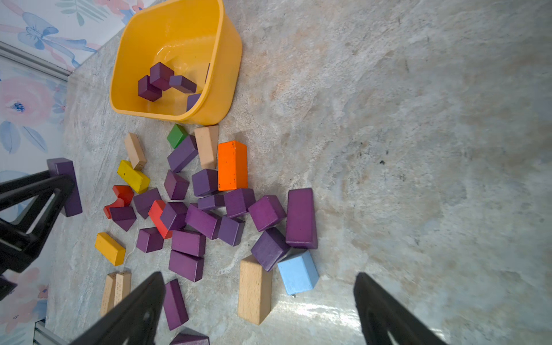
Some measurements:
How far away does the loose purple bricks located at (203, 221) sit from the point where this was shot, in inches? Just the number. 11.9
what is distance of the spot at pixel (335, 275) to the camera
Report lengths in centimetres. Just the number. 22.3
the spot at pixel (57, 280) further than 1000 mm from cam no
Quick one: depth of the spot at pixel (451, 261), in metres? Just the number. 0.181
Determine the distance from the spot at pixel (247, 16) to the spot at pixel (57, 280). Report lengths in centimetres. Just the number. 79.4
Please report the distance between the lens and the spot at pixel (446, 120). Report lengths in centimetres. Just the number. 19.3
